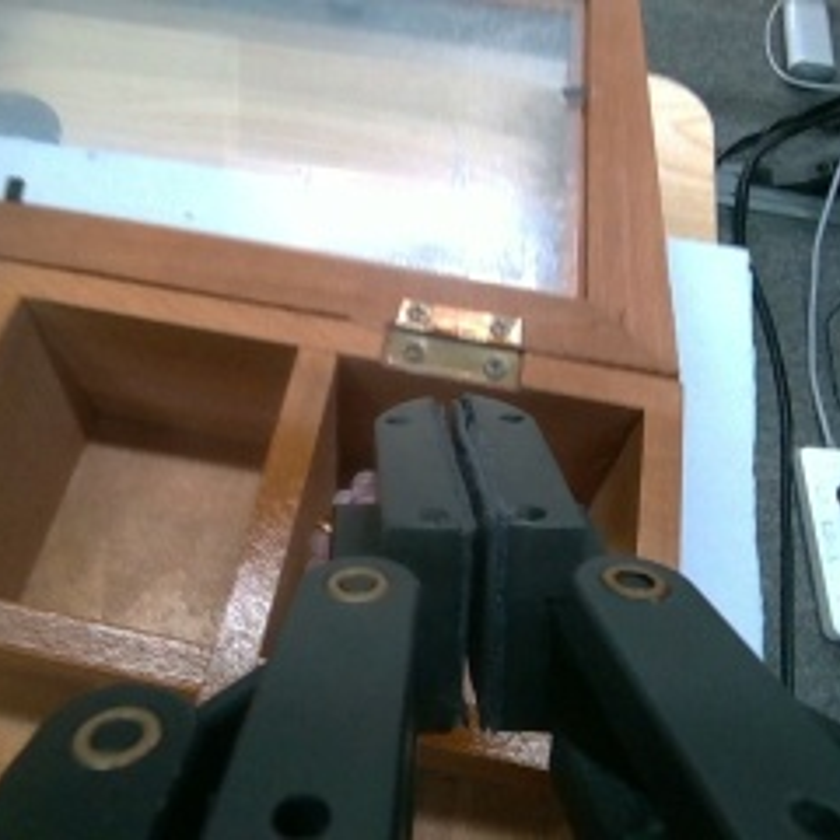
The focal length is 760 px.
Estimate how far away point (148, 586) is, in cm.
16.9
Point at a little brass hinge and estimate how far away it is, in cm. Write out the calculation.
Pixel: (449, 341)
Edges: (391, 332), (518, 354)
Apparent size = √((518 − 391)² + (354 − 332)²) = 129 px
Real size ≈ 2.5 cm
Distance from the camera = focal length × real size / apparent size = 760 × 2.5 / 129 = 14.7 cm
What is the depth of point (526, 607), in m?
0.077
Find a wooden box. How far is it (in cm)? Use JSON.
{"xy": [8, 411], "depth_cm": 15.0}
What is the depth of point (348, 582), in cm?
7.3
